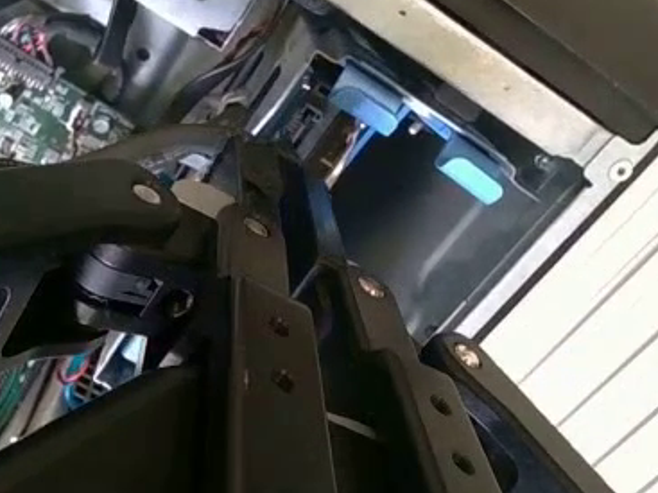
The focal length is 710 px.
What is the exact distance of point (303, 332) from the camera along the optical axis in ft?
0.308

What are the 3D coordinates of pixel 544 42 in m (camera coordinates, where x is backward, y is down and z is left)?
(-0.149, -0.042, -0.044)

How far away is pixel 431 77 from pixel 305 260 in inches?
2.38

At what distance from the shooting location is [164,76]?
30.3 cm

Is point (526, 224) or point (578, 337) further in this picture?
point (578, 337)

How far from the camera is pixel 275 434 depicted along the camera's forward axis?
0.244ft

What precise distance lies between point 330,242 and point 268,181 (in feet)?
0.055

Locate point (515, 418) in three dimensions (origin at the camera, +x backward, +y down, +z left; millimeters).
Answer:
(-111, 26, -28)

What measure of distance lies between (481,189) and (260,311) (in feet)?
0.311

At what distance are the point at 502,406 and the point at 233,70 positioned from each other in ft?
0.462

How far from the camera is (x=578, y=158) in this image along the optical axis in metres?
0.163

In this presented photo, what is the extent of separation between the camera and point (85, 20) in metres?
0.274

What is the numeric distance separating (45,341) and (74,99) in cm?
22.0

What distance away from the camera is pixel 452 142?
0.569 feet

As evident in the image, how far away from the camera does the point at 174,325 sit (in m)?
0.108

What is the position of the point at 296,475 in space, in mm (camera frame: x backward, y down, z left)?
(-71, 23, 3)

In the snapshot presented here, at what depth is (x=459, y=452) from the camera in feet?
0.289

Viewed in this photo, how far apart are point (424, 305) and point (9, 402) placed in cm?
18.5

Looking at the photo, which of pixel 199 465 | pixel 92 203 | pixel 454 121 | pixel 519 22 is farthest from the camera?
pixel 454 121

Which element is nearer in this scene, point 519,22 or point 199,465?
point 199,465

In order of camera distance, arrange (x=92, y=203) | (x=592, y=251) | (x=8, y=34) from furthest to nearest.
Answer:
(x=592, y=251)
(x=8, y=34)
(x=92, y=203)

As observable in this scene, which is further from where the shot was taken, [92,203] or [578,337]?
[578,337]

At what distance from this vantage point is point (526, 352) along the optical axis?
396mm
